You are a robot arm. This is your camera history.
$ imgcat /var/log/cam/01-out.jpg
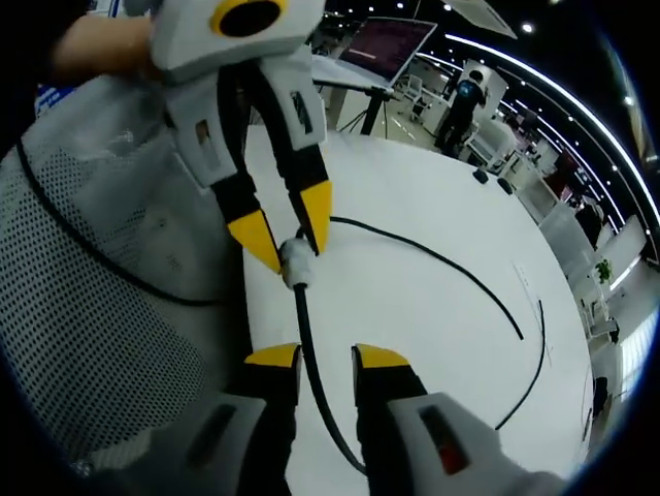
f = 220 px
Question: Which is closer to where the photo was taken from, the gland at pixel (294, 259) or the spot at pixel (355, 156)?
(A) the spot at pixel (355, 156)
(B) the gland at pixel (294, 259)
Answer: B

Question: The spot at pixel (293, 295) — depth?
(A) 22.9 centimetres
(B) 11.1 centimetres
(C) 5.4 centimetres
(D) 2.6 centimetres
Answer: A

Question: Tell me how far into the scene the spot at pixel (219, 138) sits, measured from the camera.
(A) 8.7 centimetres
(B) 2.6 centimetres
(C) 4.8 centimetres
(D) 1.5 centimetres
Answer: A

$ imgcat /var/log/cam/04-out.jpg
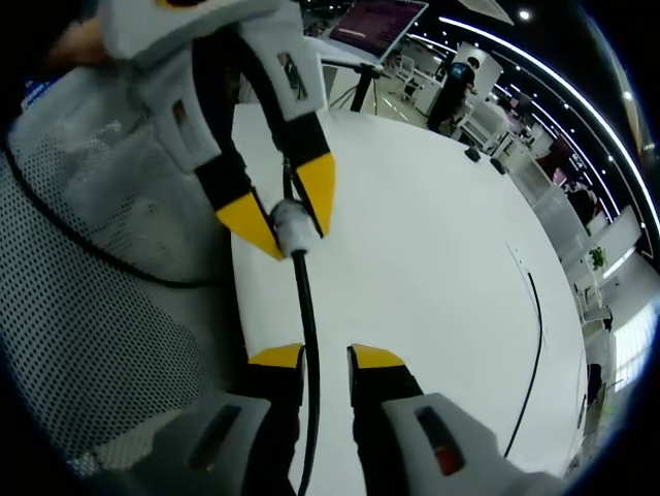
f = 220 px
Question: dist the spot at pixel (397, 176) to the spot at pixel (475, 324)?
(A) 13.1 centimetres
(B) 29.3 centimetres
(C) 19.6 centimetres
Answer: B

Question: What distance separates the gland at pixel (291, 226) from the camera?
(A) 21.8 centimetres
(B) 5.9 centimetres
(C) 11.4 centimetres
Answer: C

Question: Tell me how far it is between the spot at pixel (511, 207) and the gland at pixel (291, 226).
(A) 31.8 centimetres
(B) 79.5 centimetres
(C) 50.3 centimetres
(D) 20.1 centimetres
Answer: B

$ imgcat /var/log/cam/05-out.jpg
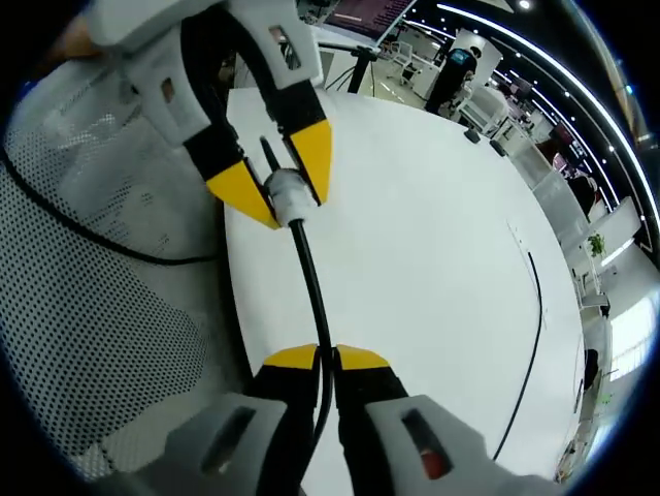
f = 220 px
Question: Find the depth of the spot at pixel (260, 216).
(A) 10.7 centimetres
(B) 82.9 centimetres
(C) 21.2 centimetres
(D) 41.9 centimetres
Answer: A

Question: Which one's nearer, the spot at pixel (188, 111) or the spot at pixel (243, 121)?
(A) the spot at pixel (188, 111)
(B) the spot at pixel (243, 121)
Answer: A

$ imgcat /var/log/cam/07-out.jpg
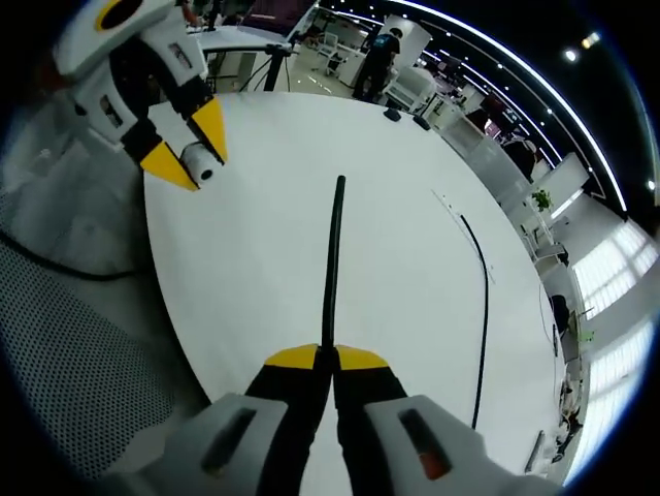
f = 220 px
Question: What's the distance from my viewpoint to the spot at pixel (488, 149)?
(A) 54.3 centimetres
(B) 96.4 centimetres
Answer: B

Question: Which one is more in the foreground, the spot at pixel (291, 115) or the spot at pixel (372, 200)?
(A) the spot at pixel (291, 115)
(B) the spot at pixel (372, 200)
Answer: B

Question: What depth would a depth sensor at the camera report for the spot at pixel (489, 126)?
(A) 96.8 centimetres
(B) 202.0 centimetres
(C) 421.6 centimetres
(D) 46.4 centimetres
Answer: B

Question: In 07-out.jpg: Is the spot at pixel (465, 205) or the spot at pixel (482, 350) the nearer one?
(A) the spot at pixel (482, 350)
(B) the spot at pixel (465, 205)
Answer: A

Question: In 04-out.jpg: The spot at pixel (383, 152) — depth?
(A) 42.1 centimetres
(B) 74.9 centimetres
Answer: A

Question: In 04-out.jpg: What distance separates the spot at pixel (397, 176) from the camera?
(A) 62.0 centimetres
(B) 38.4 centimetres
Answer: B

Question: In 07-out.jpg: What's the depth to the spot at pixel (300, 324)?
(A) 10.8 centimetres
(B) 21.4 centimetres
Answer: B

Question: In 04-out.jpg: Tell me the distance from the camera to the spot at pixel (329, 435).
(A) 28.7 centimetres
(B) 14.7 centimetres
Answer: B

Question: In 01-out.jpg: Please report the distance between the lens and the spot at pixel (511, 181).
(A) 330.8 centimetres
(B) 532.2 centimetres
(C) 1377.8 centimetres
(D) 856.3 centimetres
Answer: A

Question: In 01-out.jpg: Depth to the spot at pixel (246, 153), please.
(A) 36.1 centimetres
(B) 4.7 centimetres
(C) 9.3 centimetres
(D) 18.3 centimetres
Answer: A

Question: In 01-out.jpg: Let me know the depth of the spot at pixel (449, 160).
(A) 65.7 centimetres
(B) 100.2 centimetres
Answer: A

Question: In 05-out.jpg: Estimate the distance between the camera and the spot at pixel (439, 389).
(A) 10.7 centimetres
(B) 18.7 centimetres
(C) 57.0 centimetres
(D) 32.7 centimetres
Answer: B

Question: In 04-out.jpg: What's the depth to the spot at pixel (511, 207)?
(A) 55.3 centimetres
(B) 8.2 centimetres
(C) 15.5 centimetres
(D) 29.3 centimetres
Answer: A

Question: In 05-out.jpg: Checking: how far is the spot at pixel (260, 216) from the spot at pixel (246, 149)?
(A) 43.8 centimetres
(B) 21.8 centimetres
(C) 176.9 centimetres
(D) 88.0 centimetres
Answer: B

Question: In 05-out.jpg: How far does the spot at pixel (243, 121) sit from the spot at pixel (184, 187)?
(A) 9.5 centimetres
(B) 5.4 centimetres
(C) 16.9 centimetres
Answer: C

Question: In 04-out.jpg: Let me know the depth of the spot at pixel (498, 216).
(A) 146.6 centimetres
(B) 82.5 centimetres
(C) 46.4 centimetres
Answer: C

